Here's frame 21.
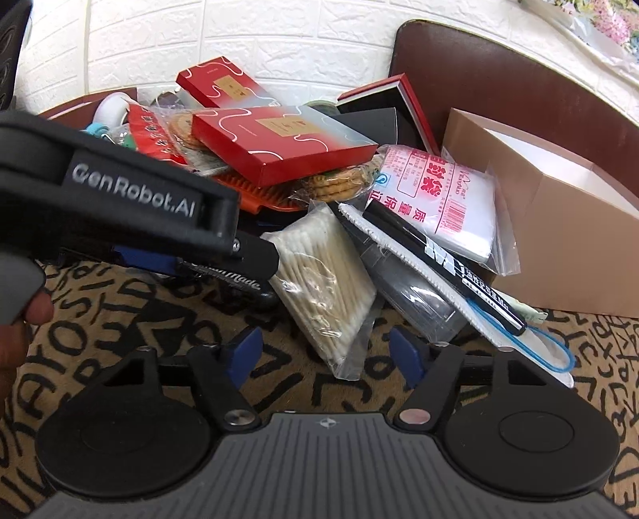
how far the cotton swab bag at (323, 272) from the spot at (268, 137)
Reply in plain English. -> The distance is about 109 millimeters.
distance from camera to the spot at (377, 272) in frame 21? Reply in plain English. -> Roughly 197 millimeters.
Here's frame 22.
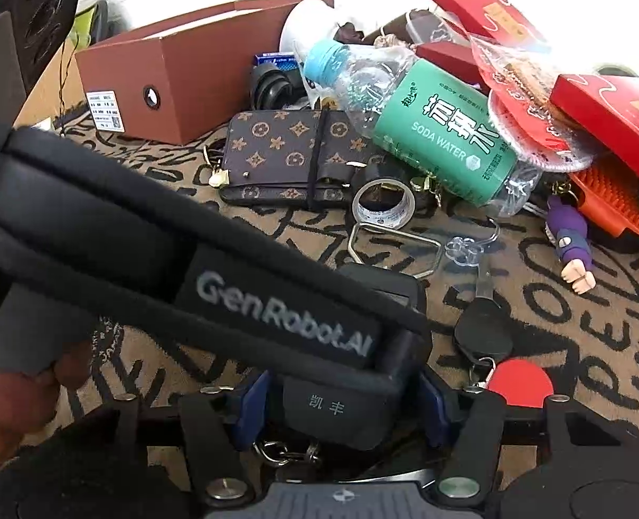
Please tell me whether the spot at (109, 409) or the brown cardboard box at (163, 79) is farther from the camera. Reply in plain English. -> It's the brown cardboard box at (163, 79).
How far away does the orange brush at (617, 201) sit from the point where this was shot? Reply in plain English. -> It's roughly 177 millimeters from the lens.
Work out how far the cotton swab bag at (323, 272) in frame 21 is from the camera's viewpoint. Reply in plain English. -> I'd estimate 164 millimeters.
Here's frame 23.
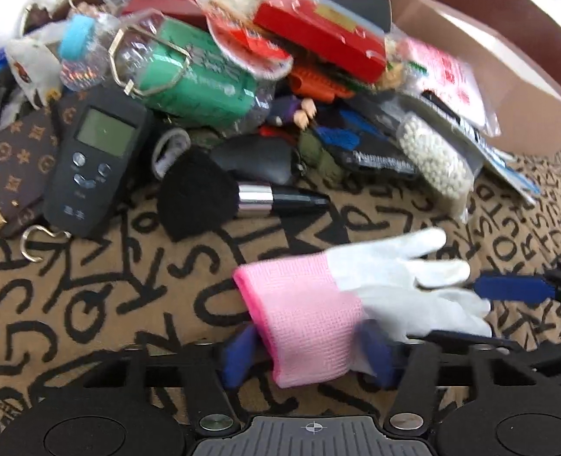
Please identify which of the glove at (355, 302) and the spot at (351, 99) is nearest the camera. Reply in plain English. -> That's the glove at (355, 302).
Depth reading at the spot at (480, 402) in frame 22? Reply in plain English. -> It's 85 millimeters away.
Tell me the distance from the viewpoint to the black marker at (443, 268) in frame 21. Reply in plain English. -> It's about 176 millimeters away.
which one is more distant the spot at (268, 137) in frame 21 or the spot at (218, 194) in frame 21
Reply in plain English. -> The spot at (268, 137) in frame 21, I'd say.
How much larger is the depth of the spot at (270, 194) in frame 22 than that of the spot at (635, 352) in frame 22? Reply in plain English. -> Depth difference is 101 millimeters.
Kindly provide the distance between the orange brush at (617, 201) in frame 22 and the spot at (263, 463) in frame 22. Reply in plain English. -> Approximately 226 millimeters.
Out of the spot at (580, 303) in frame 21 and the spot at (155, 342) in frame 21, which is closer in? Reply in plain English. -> The spot at (155, 342) in frame 21 is nearer the lens.
